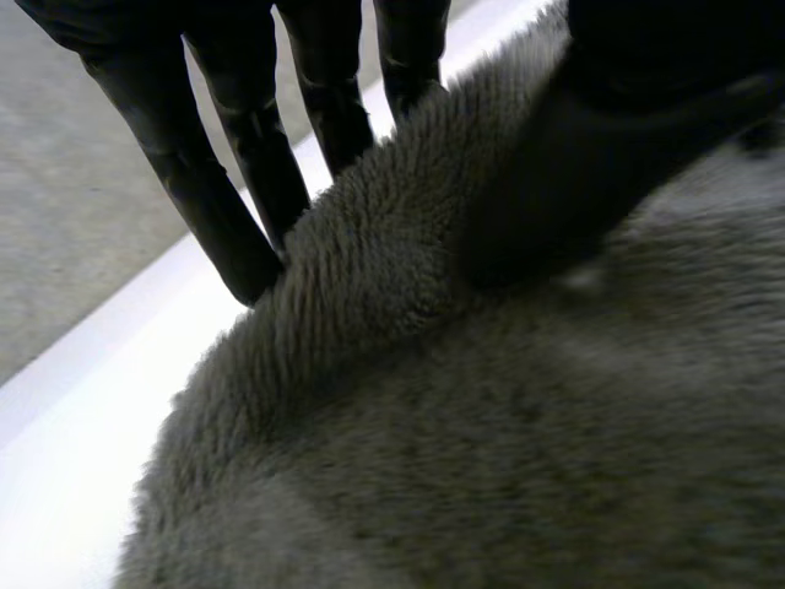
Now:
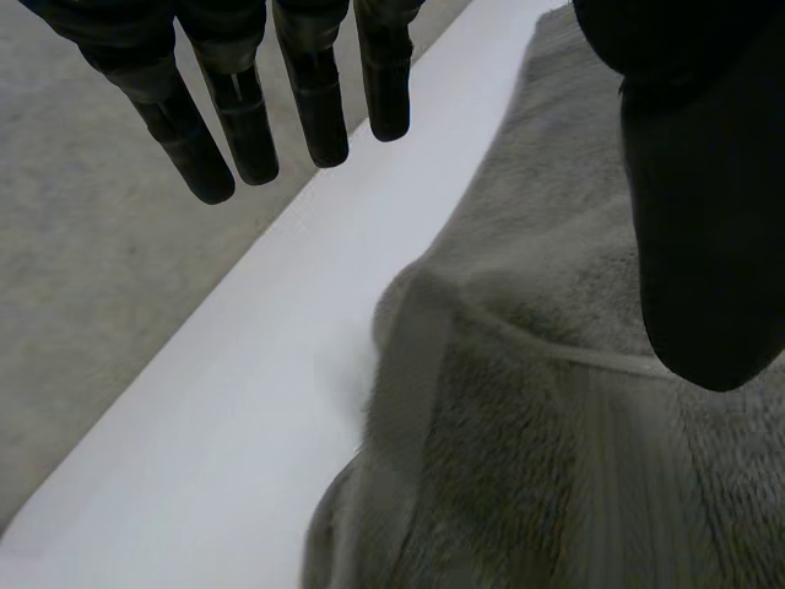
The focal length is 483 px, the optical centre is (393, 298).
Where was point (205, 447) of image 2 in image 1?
out of view
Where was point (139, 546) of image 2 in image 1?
out of view
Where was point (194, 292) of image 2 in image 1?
[44, 330]
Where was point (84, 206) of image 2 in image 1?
out of view
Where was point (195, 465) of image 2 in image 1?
out of view
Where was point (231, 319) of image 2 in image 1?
[75, 368]
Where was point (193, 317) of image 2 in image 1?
[35, 362]
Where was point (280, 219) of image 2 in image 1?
[173, 249]
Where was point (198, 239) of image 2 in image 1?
[58, 263]
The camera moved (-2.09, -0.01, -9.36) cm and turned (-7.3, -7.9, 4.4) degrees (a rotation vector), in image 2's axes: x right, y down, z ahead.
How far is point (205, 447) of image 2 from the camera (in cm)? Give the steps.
In image 1: out of view, so can't triangulate
Depth by eye ≈ 35.9 cm
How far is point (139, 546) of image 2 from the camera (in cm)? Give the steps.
In image 1: out of view, so can't triangulate
Depth by eye ≈ 32.9 cm
